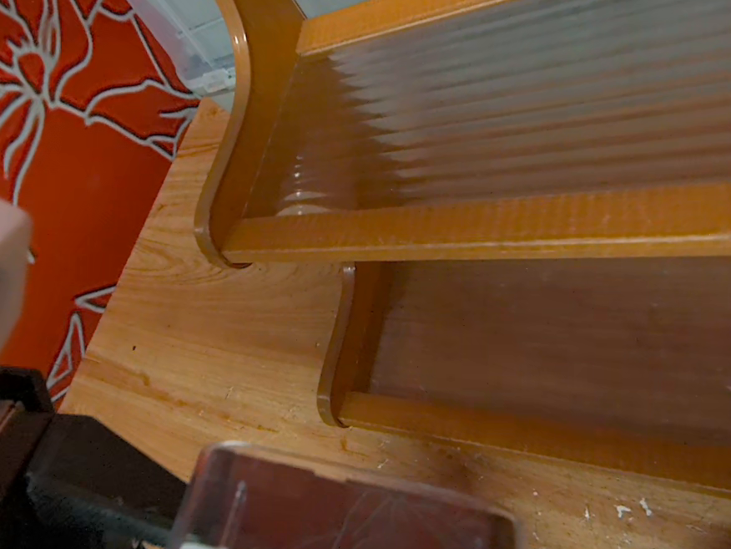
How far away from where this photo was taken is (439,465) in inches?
13.61

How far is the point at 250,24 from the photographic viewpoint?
0.964 feet

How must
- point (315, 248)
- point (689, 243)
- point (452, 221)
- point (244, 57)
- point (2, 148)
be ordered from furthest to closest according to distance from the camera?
point (2, 148) → point (244, 57) → point (315, 248) → point (452, 221) → point (689, 243)

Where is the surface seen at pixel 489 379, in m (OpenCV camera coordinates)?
(0.075, 0.061, 0.350)

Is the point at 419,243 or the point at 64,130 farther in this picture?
the point at 64,130

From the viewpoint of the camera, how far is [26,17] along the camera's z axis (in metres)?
0.56

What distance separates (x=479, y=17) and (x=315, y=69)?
93 mm

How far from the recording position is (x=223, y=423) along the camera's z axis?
442mm

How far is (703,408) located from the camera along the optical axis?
29.0 centimetres

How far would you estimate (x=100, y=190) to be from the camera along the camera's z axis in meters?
0.64

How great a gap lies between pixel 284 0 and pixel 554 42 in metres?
0.16

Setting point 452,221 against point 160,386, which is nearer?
point 452,221

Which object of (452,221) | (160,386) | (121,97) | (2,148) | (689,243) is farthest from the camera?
(121,97)

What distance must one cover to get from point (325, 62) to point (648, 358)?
23.3cm

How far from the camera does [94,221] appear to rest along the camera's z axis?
632 mm

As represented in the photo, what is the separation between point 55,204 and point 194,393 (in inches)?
11.09

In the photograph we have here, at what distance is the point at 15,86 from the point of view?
55.2 centimetres

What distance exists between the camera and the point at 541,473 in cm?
31.6

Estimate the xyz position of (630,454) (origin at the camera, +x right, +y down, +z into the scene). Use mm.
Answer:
(128, 82, 278)

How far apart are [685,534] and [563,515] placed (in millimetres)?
55

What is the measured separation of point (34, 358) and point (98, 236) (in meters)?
0.14

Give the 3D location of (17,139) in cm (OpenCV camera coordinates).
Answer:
(-35.7, -12.7, 55.8)

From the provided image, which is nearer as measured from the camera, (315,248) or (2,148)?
(315,248)
